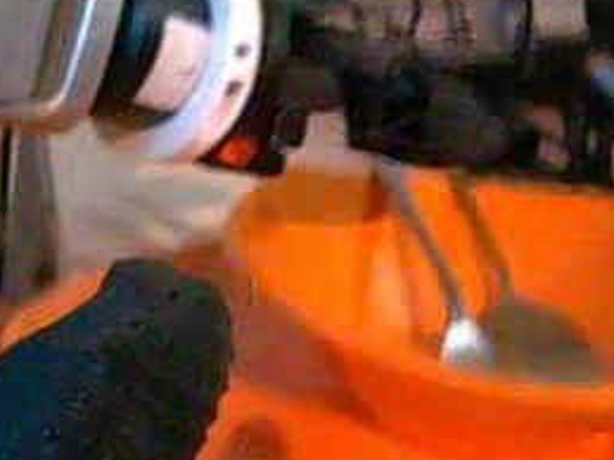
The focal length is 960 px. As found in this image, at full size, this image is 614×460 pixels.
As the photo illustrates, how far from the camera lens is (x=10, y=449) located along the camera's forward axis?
0.227 feet

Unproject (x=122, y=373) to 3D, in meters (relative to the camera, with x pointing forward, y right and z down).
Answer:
(0.080, -0.014, 0.011)

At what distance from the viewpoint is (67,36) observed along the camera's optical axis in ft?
0.754

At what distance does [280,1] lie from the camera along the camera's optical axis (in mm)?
278

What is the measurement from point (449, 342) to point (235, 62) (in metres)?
0.137

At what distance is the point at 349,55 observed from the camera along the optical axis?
0.285 m

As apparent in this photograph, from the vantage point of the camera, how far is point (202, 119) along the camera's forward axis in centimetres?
25.5

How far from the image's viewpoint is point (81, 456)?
0.239ft

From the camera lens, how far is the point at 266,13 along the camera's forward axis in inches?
10.66

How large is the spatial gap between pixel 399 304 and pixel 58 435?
0.297 m

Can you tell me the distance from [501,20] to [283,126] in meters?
0.655

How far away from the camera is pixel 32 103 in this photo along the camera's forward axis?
0.752 ft

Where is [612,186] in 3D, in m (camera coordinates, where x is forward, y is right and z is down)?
(0.604, 0.201, -0.029)

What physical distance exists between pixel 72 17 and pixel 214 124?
0.045 metres

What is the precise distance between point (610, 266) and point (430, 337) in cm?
8.1

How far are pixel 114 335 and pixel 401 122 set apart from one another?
22.1 centimetres

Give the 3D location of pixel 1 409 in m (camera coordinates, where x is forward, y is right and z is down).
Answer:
(0.075, -0.022, 0.013)

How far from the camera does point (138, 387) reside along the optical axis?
3.24 inches
